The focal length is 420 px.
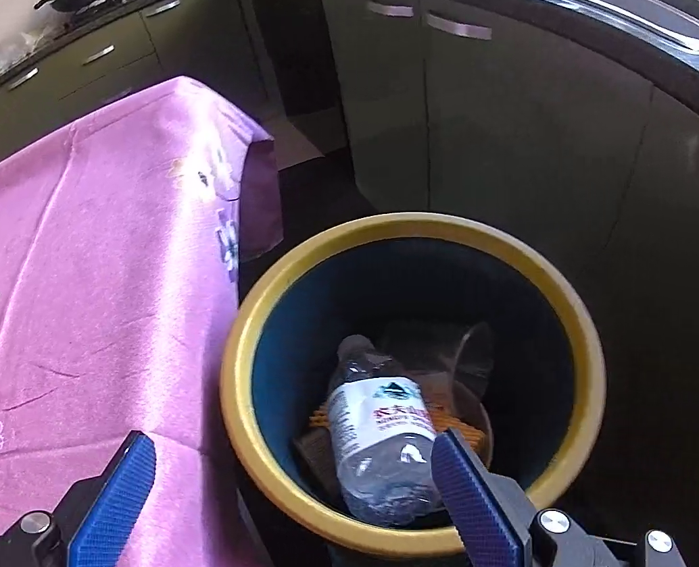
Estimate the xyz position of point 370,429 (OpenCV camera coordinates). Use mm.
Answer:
(14, 87, 239)

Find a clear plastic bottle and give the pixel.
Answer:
(376,433)

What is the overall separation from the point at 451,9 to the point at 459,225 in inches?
16.19

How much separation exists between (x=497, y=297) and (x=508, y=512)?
245 millimetres

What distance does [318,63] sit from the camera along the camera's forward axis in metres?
1.056

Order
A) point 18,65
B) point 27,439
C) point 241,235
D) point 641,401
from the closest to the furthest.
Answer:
1. point 27,439
2. point 641,401
3. point 241,235
4. point 18,65

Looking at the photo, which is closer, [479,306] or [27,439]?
[27,439]

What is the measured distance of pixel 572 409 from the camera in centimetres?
21.4

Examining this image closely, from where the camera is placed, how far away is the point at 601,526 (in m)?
0.580

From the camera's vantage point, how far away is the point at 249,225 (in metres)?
0.620

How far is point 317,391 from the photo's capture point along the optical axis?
34.3cm

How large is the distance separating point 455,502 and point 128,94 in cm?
190.4

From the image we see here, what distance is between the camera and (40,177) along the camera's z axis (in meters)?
0.379

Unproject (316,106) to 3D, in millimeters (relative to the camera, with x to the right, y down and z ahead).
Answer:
(-92, -580, 1273)

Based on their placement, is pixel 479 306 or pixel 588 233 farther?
pixel 588 233

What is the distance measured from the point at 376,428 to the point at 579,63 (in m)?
0.424

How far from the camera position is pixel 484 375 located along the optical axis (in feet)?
1.083

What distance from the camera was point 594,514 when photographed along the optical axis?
0.601m

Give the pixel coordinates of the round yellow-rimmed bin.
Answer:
(410, 230)
